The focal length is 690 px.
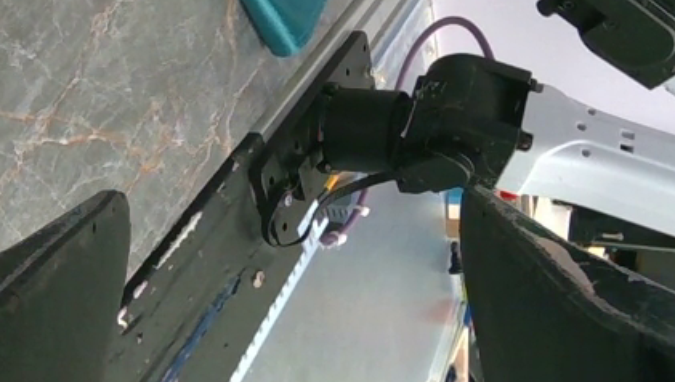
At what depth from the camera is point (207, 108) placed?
0.395m

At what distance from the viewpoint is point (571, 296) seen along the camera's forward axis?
0.092m

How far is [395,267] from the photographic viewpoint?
2.441ft

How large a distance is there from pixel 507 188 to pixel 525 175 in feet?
0.050

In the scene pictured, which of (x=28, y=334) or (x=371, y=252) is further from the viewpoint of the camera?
(x=371, y=252)

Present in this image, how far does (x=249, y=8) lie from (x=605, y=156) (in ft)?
0.780

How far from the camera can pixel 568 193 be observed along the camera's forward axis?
0.457 m

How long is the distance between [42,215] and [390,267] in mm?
477

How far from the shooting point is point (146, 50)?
0.339m

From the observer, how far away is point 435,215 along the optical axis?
871 millimetres

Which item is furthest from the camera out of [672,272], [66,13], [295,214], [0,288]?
[672,272]

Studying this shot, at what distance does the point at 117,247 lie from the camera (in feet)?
0.449

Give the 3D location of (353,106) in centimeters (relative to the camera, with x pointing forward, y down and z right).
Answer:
(49.5, -6.1, 1.1)

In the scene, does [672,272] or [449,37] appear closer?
[449,37]

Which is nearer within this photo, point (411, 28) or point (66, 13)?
point (66, 13)

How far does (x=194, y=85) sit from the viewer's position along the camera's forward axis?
37.9 cm

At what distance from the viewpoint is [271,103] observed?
46.2 cm

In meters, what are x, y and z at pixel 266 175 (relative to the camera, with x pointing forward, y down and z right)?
(0.450, -0.011, -0.046)

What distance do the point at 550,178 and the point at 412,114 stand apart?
9.7 centimetres

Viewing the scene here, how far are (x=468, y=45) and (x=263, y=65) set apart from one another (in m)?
0.405

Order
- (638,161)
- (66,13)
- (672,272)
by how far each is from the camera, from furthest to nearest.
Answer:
(672,272) → (638,161) → (66,13)

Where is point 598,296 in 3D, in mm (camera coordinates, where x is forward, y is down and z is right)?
(91, 13, 33)

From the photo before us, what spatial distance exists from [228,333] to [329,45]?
23.4cm
